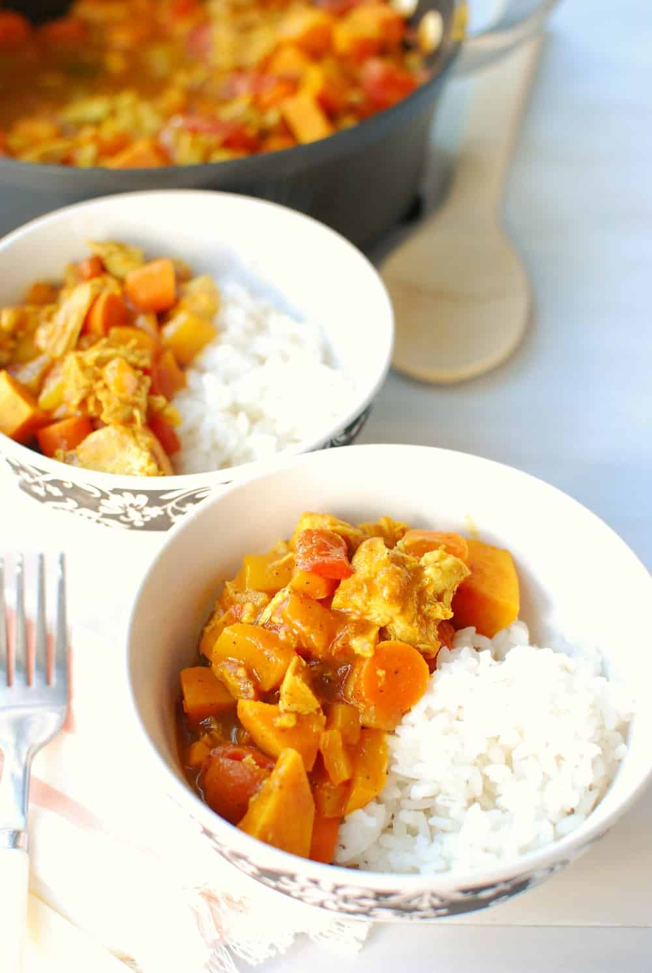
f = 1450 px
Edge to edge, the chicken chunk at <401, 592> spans three centimetres.
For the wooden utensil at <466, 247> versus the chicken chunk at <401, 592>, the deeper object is the wooden utensil.
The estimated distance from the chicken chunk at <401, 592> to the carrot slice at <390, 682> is three centimetres.
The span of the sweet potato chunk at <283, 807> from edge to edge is two centimetres.
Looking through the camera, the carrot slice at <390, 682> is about forty-three centimetres away.
